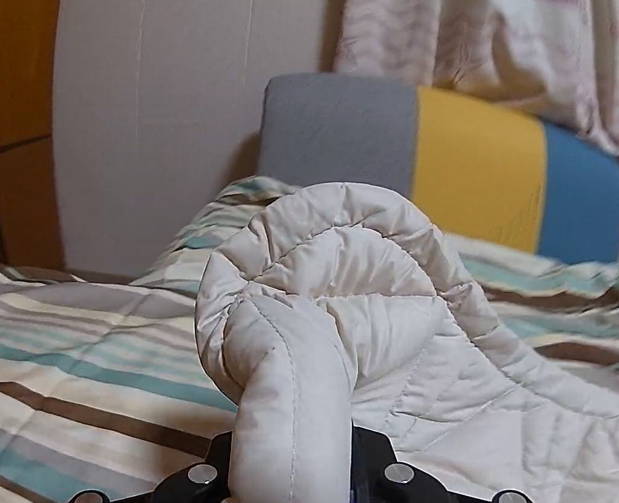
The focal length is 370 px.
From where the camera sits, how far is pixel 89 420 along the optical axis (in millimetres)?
245

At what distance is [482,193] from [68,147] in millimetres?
1502

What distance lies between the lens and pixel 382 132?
888 mm

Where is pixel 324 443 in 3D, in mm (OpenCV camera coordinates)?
(4, 41, 73)

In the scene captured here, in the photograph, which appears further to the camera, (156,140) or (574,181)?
(156,140)

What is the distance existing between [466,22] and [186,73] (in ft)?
2.956

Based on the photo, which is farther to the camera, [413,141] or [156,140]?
[156,140]

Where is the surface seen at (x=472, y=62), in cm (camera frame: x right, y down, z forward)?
(46.0, -55.9, 91.1)

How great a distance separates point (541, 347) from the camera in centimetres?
42.9

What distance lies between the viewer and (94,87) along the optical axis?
3.887 feet

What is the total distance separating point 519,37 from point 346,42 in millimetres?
504

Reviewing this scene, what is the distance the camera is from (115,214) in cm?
136.5

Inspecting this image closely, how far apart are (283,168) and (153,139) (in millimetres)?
630

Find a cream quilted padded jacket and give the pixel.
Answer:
(531, 452)

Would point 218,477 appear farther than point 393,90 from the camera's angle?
No

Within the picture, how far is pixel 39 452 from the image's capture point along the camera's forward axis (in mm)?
204

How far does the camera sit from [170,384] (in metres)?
0.295

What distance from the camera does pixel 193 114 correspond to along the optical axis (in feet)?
3.940
